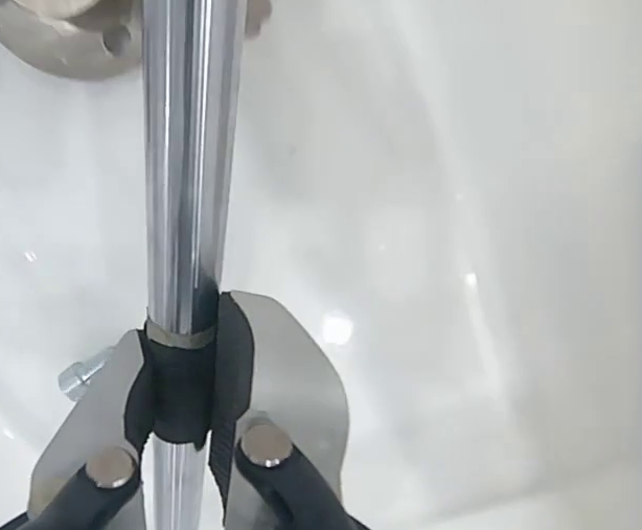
In this image, the depth of the spot at <18, 292> is roughly 15 centimeters.
The camera's distance to the spot at <214, 263> comes out to 10 centimeters.
The camera is separated from the spot at <129, 258> by 15 centimeters.
Of the spot at <487, 502> and the spot at <260, 143>, the one farther from the camera is the spot at <487, 502>.
The spot at <611, 447> is at a depth of 20 centimeters.
From the lens, the spot at <162, 280> is about 10 centimeters away.
Straight-line distance, the spot at <611, 447> to the spot at <162, 280>: 18 centimeters.
